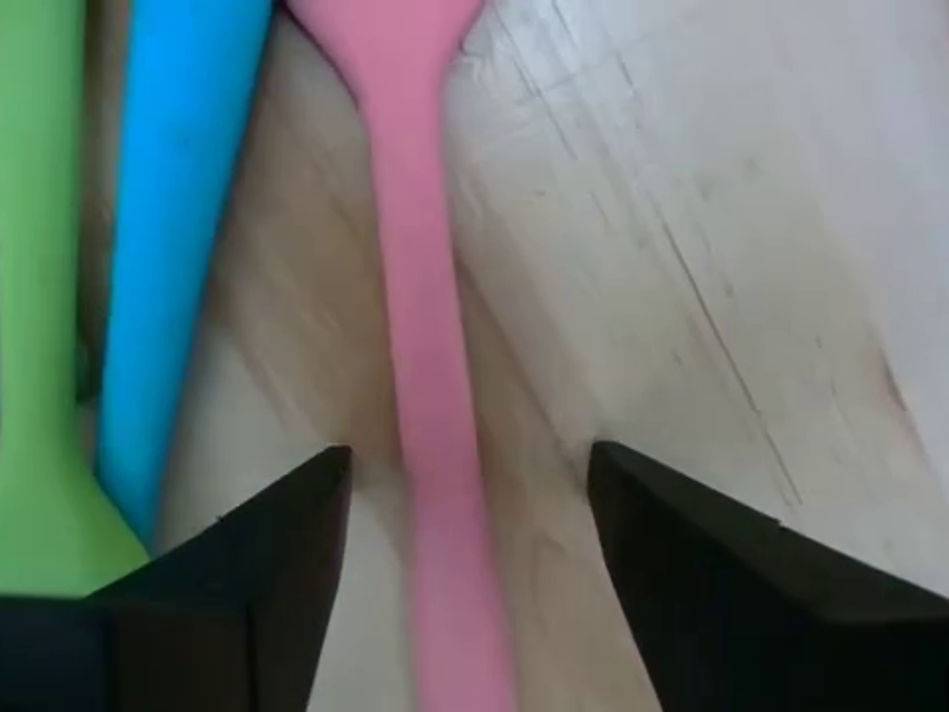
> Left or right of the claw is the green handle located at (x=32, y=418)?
For alignment with the green handle located at (x=32, y=418), the direction of travel is left.
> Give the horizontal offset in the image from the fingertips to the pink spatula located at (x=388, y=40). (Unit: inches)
Laterally, the pink spatula located at (x=388, y=40) lies away from the gripper tips by 0.6 inches to the left.
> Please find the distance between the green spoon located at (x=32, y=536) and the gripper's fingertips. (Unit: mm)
The Euclidean distance from the gripper fingertips to the green spoon located at (x=32, y=536) is 68 millimetres.
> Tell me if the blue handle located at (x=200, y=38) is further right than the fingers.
no
